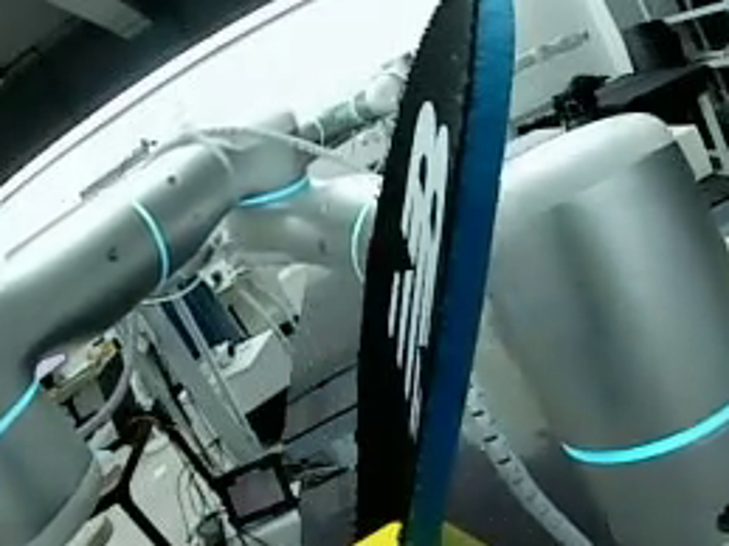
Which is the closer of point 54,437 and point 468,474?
point 54,437

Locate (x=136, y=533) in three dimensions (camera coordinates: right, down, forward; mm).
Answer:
(-1352, 1470, 3007)

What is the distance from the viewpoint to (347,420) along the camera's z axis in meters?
1.240

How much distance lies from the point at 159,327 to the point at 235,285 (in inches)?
97.07

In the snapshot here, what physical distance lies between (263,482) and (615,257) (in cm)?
189.1

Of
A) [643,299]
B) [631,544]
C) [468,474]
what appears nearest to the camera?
[643,299]

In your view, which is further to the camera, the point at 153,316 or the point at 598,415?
the point at 153,316

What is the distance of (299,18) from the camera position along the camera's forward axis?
14.667ft

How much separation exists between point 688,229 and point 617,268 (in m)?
0.033

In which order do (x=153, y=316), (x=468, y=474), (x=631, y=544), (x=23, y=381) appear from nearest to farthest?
(x=631, y=544) → (x=23, y=381) → (x=468, y=474) → (x=153, y=316)

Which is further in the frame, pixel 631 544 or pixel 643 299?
pixel 631 544

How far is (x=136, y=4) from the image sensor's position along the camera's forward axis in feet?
13.207

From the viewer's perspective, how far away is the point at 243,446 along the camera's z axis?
2.132 meters

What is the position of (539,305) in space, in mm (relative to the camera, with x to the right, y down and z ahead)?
(61, 11, 201)

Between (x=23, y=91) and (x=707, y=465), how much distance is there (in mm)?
5514

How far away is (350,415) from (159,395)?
3.351 ft

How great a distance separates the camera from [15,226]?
469.1cm

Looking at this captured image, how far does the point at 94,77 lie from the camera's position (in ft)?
14.552

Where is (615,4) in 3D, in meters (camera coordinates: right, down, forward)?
(2.053, -2.319, 4.320)

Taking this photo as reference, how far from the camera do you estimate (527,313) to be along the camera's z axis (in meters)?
0.205

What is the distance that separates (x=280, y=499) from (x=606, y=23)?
14.656ft

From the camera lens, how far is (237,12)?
4399 mm

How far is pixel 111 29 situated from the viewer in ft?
13.139
